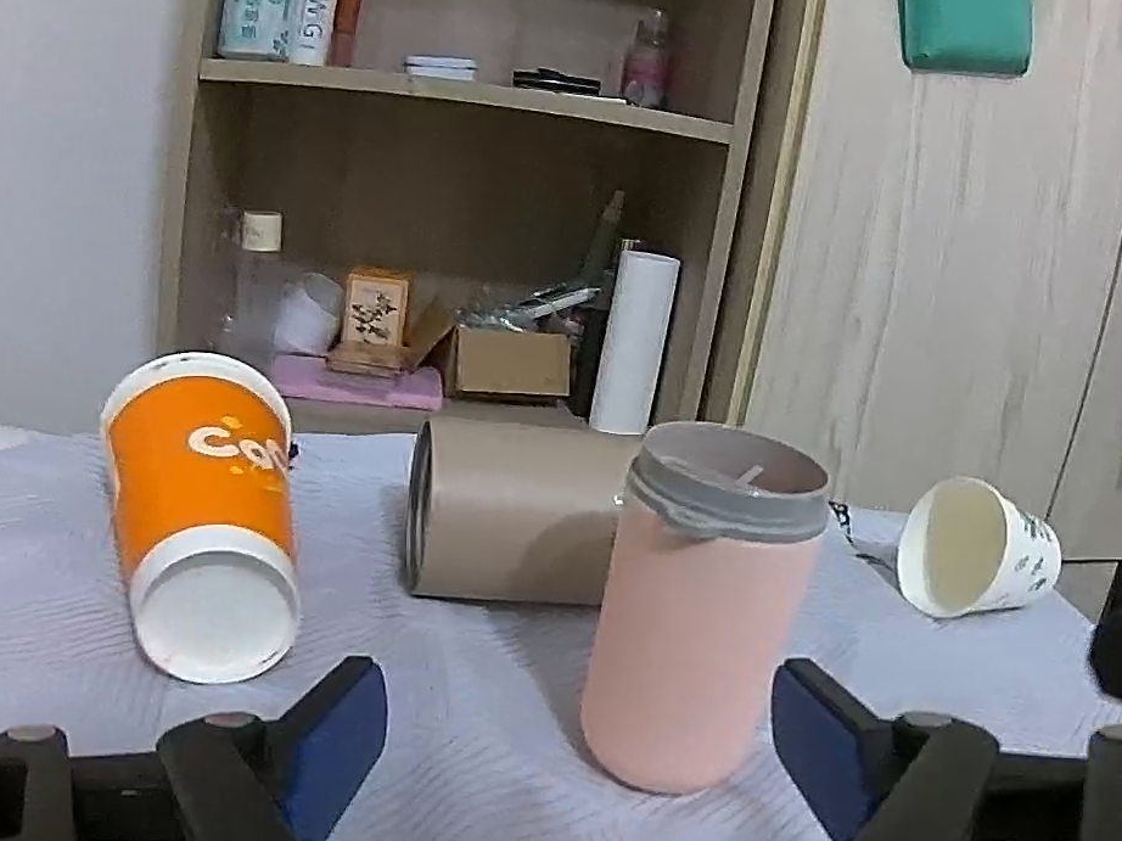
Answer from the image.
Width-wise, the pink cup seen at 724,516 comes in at 5.7 centimetres.
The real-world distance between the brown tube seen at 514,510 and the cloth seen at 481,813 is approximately 13.1 centimetres.
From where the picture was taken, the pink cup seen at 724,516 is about 24.7 centimetres away.
